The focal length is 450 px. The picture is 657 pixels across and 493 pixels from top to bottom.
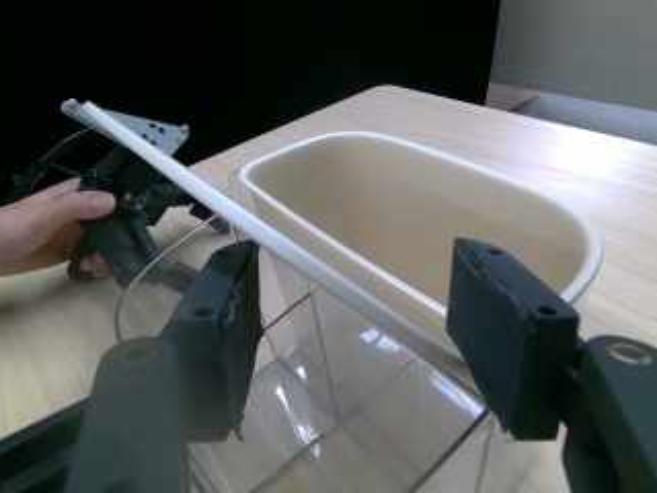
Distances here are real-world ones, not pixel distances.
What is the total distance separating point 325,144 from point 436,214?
7.1 centimetres

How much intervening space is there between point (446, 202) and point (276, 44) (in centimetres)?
93.9

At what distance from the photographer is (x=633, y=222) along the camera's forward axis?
36.4 cm

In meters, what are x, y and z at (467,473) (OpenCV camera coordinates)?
(0.043, 0.070, 0.138)

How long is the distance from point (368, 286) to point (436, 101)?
1.745ft

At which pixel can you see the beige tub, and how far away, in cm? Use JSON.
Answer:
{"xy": [417, 206], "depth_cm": 23.1}

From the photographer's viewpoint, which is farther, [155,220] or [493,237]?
[155,220]

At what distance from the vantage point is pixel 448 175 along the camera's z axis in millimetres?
208

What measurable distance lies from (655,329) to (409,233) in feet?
0.57

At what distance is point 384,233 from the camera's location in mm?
258

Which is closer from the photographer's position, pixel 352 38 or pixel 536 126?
pixel 536 126

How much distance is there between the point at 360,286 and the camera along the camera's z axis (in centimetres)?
16.5

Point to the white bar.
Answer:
(191, 179)

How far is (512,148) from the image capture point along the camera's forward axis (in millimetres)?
490

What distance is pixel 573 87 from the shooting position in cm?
159.5

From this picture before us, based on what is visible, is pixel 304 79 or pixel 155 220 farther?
pixel 304 79

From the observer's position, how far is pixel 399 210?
243 mm

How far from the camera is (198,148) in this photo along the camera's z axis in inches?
40.82

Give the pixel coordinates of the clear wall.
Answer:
(325, 395)

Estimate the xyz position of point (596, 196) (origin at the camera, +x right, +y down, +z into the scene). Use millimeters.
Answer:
(238, -45, 401)
